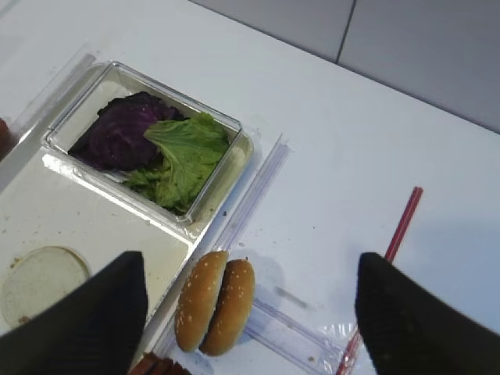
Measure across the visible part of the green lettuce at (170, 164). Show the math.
Actual size: about 12.1 cm
Edge pixels: (149, 199), (203, 113)
Size in pixels = sqrt((203 - 149)^2 + (199 - 113)^2) = 102 px
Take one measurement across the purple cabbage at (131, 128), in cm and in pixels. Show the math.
Actual size: about 11.1 cm
Edge pixels: (101, 170), (154, 97)
Size in pixels = sqrt((154 - 101)^2 + (170 - 97)^2) = 90 px
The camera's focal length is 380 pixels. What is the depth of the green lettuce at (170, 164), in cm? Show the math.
Depth = focal length * actual size / size in pixels = 380 * 12.1 / 102 = 45.1 cm
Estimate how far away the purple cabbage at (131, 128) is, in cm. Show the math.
Depth = focal length * actual size / size in pixels = 380 * 11.1 / 90 = 46.9 cm
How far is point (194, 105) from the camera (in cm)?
46.2
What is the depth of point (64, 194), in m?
0.46
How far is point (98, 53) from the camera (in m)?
0.55
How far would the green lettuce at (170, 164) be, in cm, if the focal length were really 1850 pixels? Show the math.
Depth = focal length * actual size / size in pixels = 1850 * 12.1 / 102 = 219.5 cm
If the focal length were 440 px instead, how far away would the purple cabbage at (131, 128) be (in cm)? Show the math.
Depth = focal length * actual size / size in pixels = 440 * 11.1 / 90 = 54.3 cm
